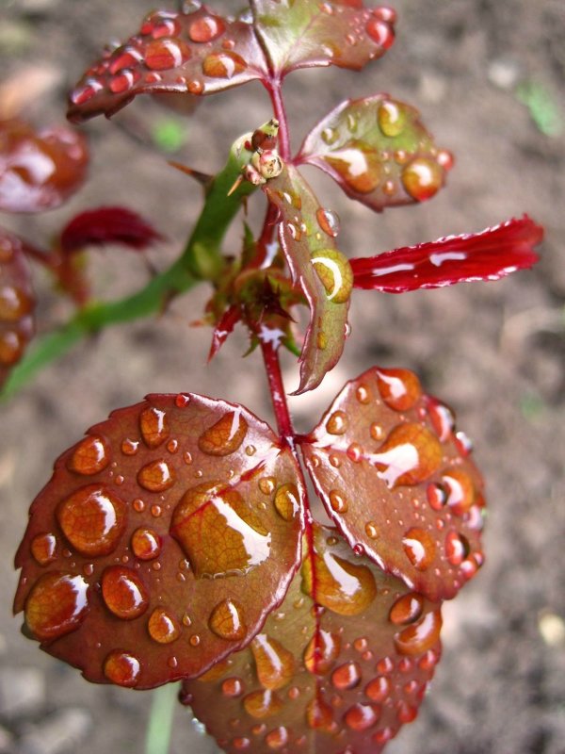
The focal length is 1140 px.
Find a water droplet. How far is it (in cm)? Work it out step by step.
Location: (219, 531)
Edge pixels: (181, 499), (259, 564)
Size in pixels = sqrt((259 - 181)**2 + (564 - 499)**2) = 102 px
True size ~ 1.1 cm
Depth = focal length * true size / size in pixels = 1140 * 1.1 / 102 = 12.3 cm
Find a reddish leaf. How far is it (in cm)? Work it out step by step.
Location: (161, 541)
Edge pixels: (59, 657), (266, 425)
Size in pixels = sqrt((266 - 59)**2 + (657 - 425)**2) = 311 px
True size ~ 3.5 cm
Depth = focal length * true size / size in pixels = 1140 * 3.5 / 311 = 12.8 cm
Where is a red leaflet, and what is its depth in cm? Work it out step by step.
Location: (452, 258)
Edge pixels: (354, 279), (542, 237)
Size in pixels = sqrt((542 - 354)**2 + (279 - 237)**2) = 193 px
True size ~ 2.2 cm
Depth = focal length * true size / size in pixels = 1140 * 2.2 / 193 = 13.0 cm
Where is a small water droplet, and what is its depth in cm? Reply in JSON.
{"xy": [123, 592], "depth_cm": 12.5}
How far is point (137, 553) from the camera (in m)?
0.125
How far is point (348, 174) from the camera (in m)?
0.142
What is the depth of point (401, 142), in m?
0.147
